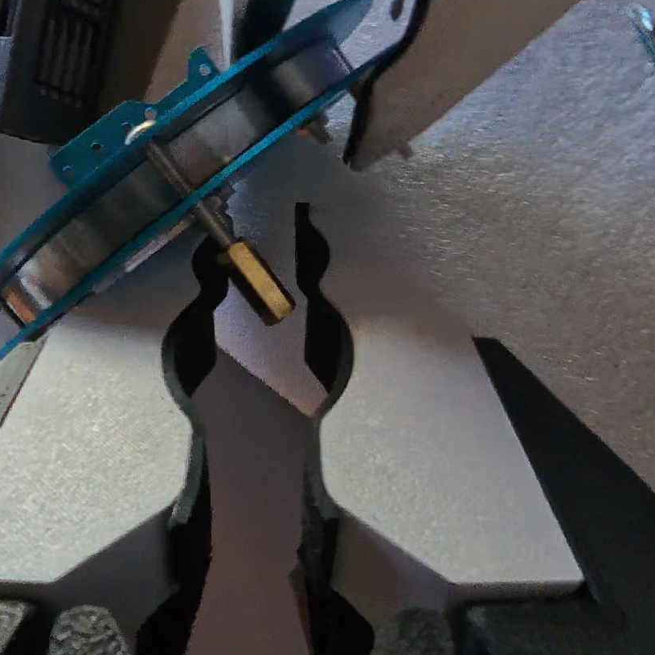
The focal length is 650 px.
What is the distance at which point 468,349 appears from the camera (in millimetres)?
96

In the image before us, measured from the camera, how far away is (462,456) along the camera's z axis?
8.1cm

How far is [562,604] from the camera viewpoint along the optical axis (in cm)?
6.7

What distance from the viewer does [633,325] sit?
0.504 feet

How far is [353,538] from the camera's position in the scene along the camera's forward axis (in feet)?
0.24

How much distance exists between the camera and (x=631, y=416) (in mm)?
154
